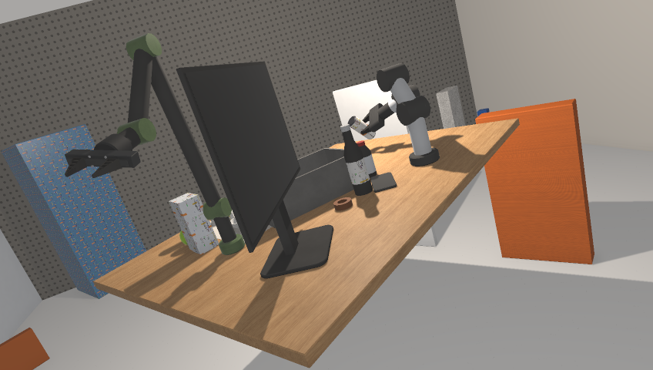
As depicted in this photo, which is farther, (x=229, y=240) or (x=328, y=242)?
(x=229, y=240)

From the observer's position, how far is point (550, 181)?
196.8cm

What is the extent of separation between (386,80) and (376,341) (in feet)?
4.214

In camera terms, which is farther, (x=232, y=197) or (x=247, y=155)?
(x=247, y=155)

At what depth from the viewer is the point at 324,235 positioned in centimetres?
104.4

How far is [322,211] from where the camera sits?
1.252 m

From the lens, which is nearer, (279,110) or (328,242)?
(328,242)

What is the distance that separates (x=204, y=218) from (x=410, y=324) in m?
1.278

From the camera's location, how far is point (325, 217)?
1.193 m

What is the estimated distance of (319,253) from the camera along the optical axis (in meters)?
0.953

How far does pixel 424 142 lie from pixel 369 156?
0.656ft

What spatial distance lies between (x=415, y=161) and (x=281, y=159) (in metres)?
0.548

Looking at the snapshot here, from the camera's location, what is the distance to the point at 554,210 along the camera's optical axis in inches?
79.26

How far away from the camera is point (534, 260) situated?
2.184 m

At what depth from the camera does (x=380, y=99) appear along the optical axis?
244.2cm

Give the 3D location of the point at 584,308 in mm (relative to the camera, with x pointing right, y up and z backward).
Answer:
(1150, -552, -1755)

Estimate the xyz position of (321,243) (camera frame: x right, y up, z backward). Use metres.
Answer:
(-0.013, -0.150, -1.000)
